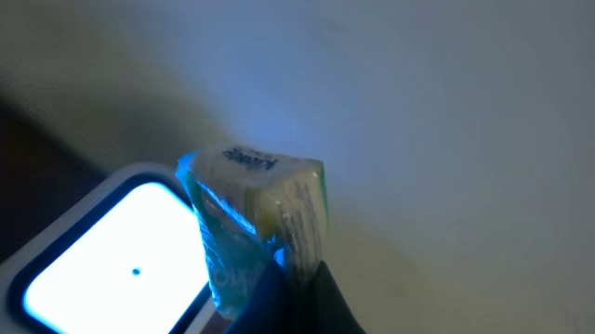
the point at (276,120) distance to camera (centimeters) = 18.9
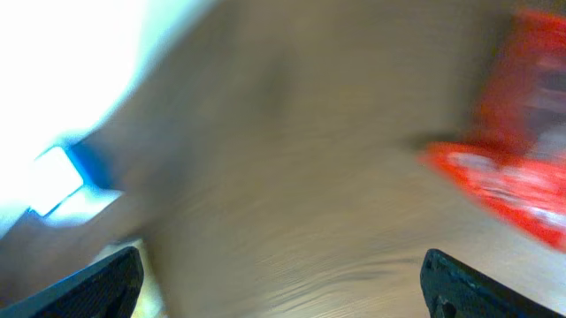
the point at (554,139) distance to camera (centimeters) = 22.9
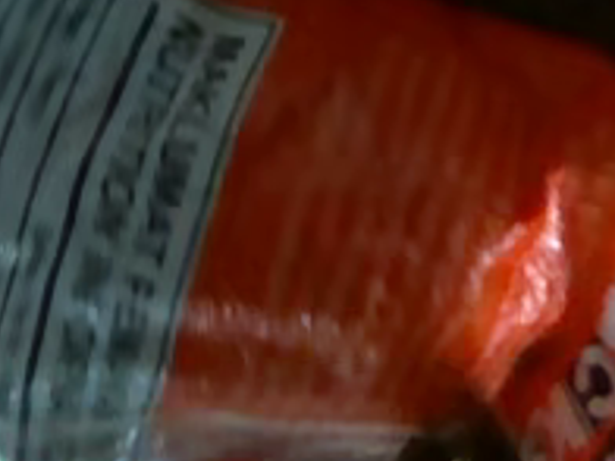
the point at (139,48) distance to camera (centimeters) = 8.4
